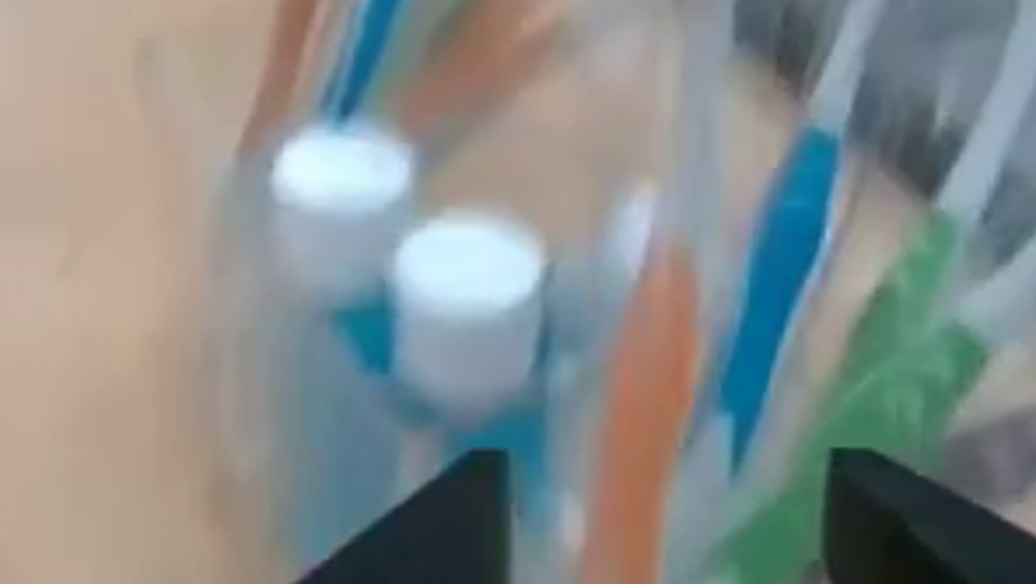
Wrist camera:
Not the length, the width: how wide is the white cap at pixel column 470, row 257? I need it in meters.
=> My estimate is 0.02 meters.
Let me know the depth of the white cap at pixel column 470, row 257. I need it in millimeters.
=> Maybe 168 millimeters.
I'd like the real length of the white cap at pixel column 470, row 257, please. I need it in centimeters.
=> It comes to about 3 centimeters.
